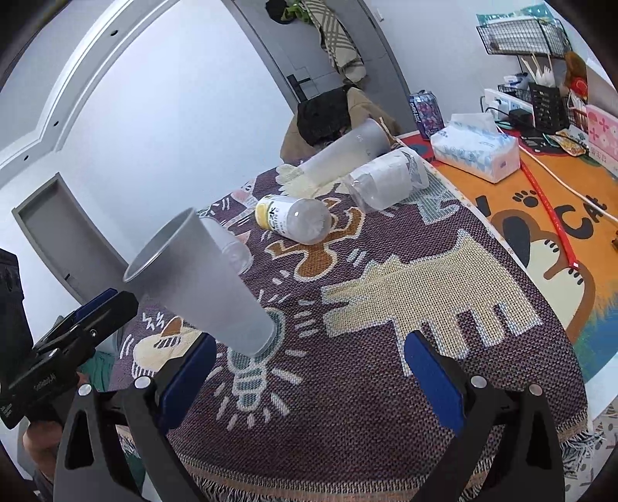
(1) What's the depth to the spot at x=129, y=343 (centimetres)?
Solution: From the viewpoint of this photo, the spot at x=129, y=343 is 36.0 cm away.
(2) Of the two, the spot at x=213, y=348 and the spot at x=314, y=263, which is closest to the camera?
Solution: Of the spot at x=213, y=348 and the spot at x=314, y=263, the shallower in depth is the spot at x=213, y=348.
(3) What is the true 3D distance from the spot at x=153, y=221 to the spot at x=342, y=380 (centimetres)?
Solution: Measured point to point, the spot at x=153, y=221 and the spot at x=342, y=380 are 257.6 cm apart.
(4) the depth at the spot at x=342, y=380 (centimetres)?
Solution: In camera coordinates, the spot at x=342, y=380 has a depth of 17.6 cm.
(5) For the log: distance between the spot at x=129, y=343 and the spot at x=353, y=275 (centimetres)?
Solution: The spot at x=129, y=343 and the spot at x=353, y=275 are 44.9 cm apart.
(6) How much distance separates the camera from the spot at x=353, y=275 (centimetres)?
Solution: Measured from the camera, the spot at x=353, y=275 is 25.5 cm away.
